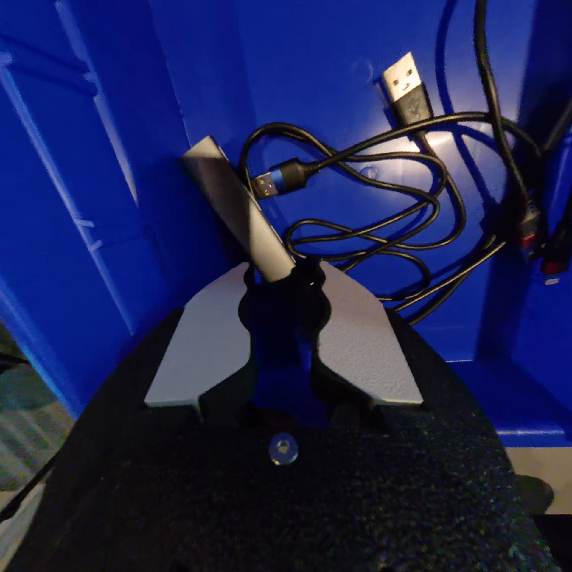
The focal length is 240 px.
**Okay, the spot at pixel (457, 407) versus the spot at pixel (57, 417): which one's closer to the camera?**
the spot at pixel (457, 407)

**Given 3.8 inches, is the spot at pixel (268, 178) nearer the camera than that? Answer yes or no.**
no

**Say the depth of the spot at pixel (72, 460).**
2.0 inches

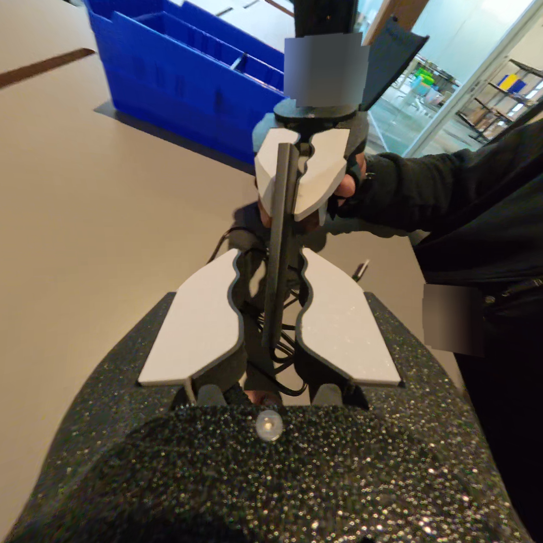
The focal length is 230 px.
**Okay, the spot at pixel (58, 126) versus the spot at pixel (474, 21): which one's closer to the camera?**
the spot at pixel (58, 126)

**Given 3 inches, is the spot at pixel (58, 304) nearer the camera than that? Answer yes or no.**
no

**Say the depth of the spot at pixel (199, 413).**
2.0 inches

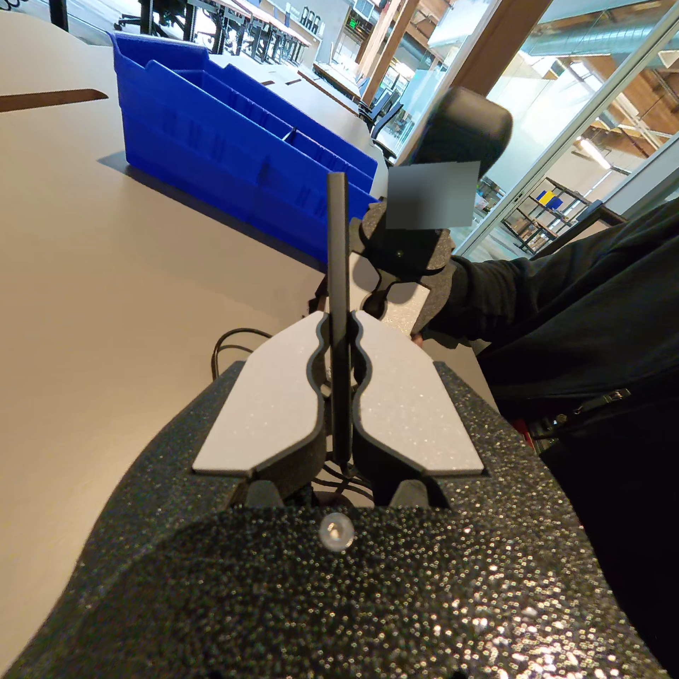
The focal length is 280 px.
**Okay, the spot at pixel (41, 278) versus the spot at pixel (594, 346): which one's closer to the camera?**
the spot at pixel (41, 278)

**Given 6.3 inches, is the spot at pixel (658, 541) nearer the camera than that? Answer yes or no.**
no

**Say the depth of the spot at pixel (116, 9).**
132.3 inches

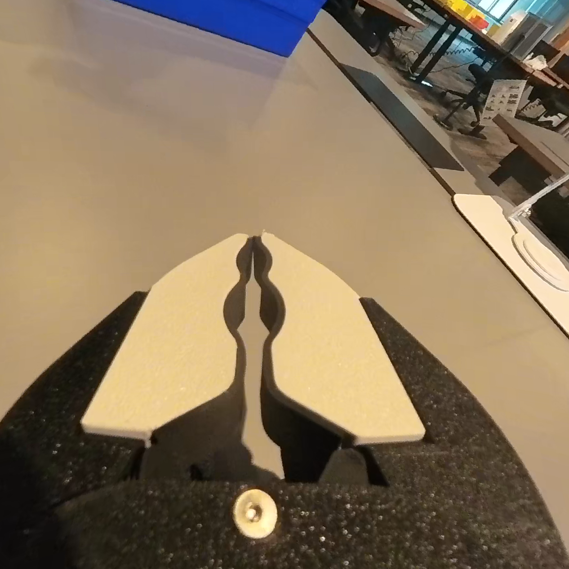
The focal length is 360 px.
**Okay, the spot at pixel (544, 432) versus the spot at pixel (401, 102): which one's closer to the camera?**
the spot at pixel (544, 432)

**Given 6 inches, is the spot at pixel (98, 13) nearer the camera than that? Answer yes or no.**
no

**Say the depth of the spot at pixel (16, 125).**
7.8 inches

